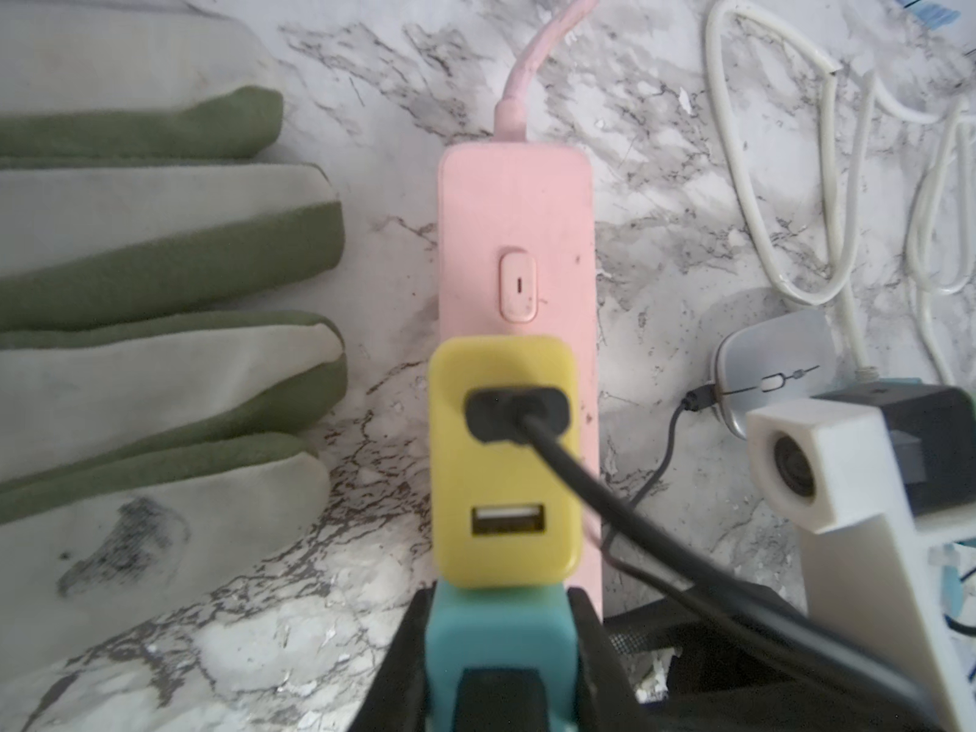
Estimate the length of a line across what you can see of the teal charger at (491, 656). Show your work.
True size: about 2.5 cm
Endpoints: (425, 656), (577, 656)
Size in the image = 577 - 425 = 152 px
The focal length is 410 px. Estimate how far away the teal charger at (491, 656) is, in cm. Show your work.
Depth = focal length * true size / size in the image = 410 * 2.5 / 152 = 6.7 cm
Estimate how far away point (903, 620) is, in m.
0.10
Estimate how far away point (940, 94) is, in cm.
39.7
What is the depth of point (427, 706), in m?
0.07
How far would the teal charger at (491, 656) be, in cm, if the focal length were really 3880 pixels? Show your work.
Depth = focal length * true size / size in the image = 3880 * 2.5 / 152 = 63.8 cm
